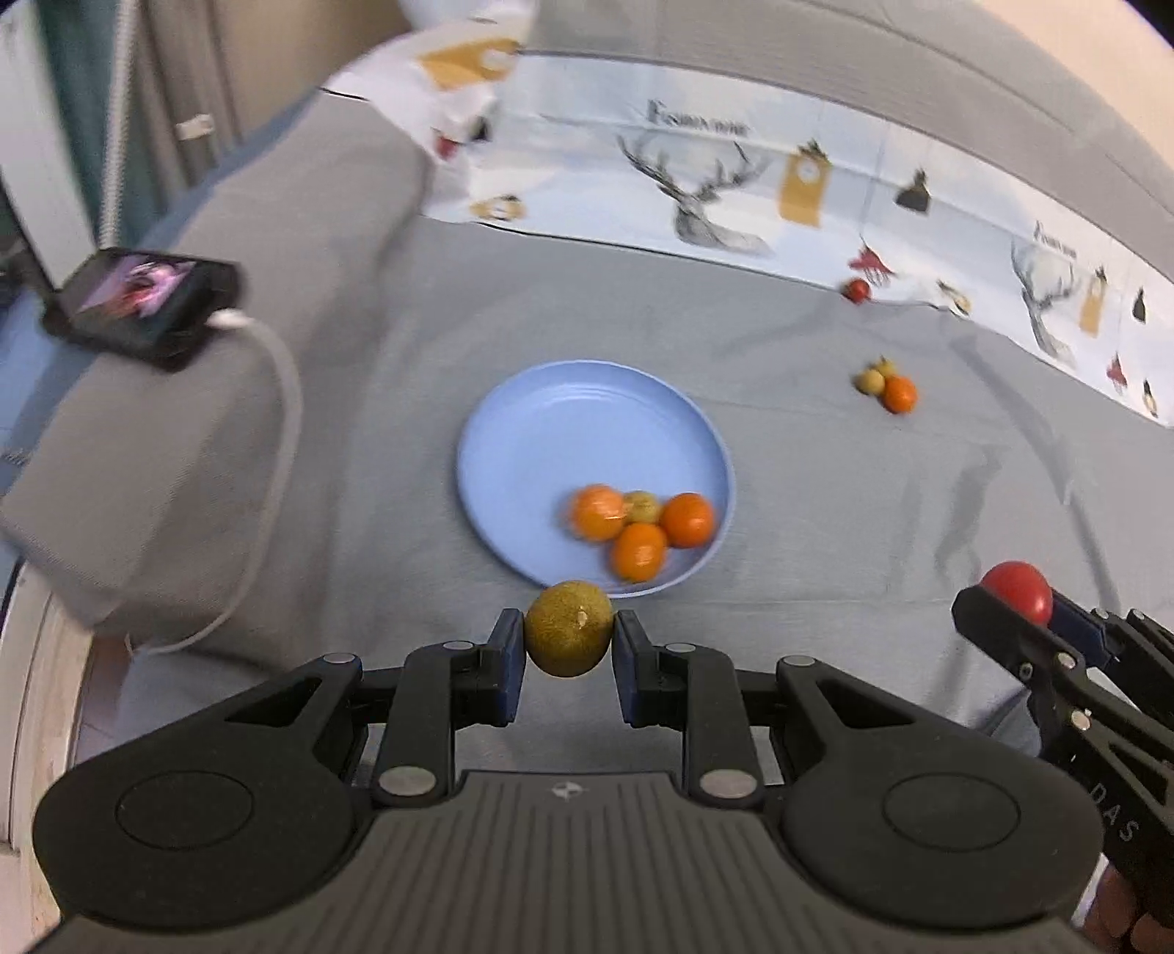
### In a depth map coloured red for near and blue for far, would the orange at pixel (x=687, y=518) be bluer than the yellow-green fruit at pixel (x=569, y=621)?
yes

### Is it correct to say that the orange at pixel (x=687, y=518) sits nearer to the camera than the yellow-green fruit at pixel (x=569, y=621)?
no

